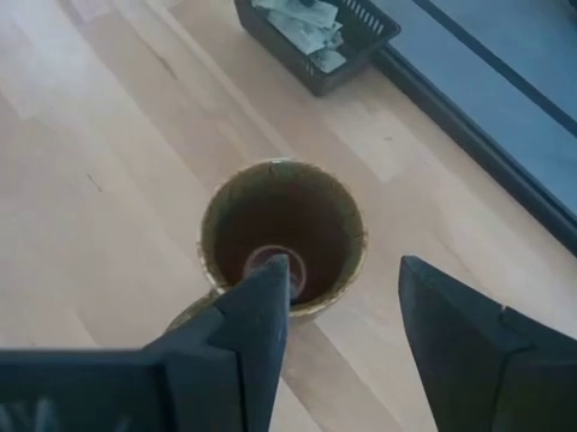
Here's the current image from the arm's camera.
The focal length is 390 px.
Who's closer to the camera, the surface at column 116, row 244 or the surface at column 477, row 373? -> The surface at column 477, row 373.
How far from the camera would you say the surface at column 15, row 262 is (centimetres)? -> ~31.9 centimeters.
Camera-to-surface at column 247, row 324 range (centimetres)? -> ~6.9 centimeters.
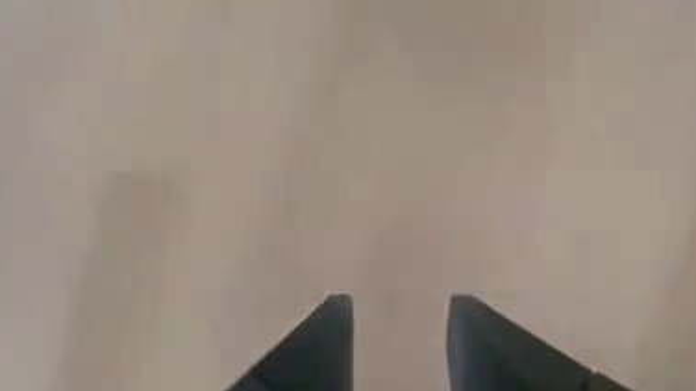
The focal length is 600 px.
How far from the camera would you say the surface at column 447, row 284 is (centimetres)? -> ~29.3 centimeters.
Camera-to-surface at column 84, row 149 range (centimetres)? -> ~32.3 centimeters.
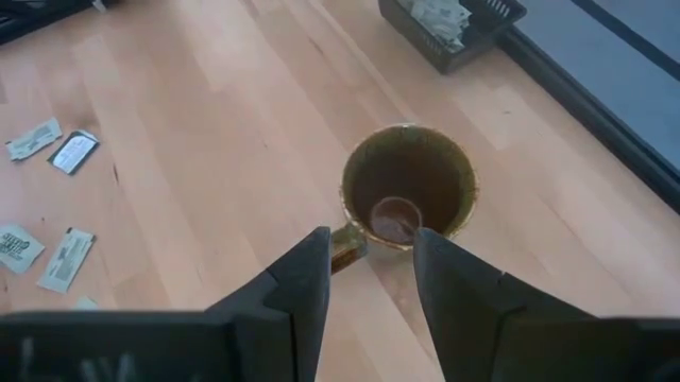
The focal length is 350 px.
How far from the camera would you say the surface at column 557, row 367 is (centimetres)? -> ~4.7 centimeters.
Camera-to-surface at column 556, row 18 range (centimetres)? -> ~153.4 centimeters.
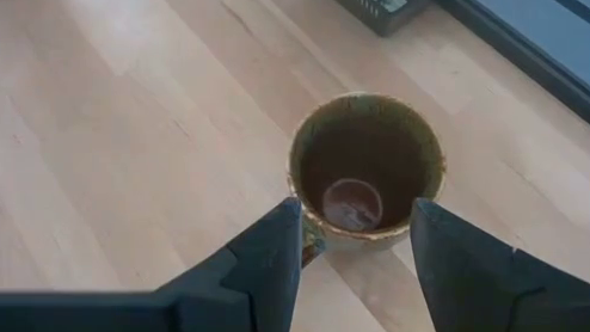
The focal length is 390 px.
How far from the camera would you say the surface at column 244, row 165 is (centimetres)? -> ~36.5 centimeters.
Camera-to-surface at column 446, row 92 range (centimetres)? -> ~38.6 centimeters.
